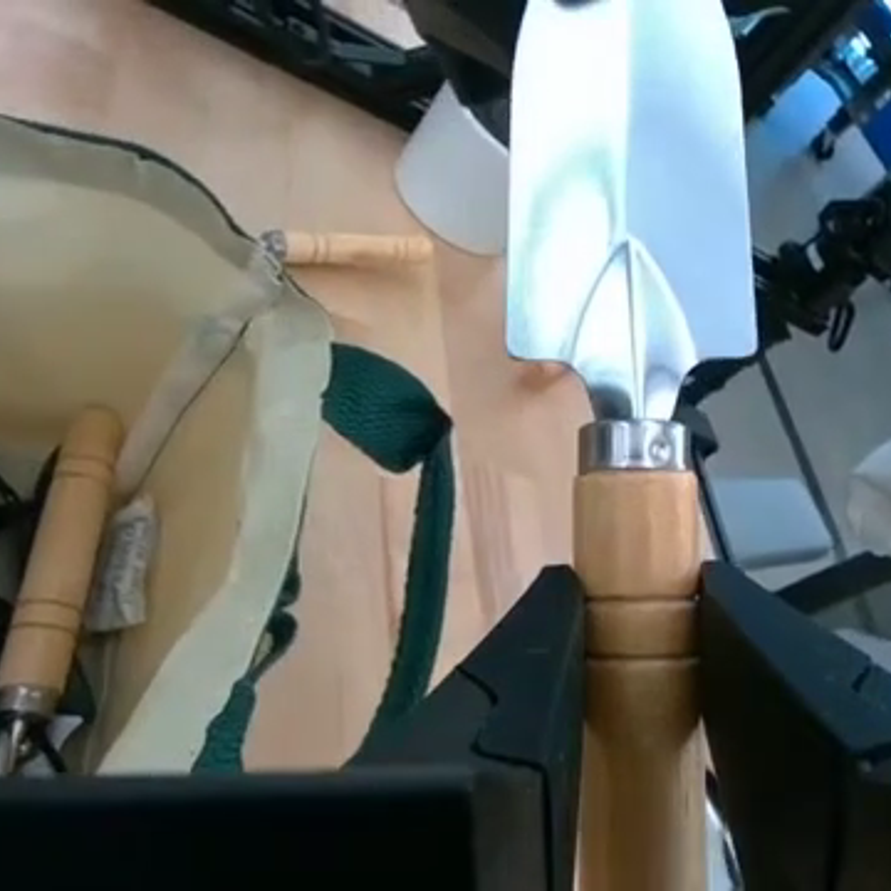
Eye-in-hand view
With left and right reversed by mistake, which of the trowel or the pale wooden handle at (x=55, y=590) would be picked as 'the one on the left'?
The trowel.
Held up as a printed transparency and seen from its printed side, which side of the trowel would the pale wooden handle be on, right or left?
Left.
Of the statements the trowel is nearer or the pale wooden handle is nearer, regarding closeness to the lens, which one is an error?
The pale wooden handle is nearer.
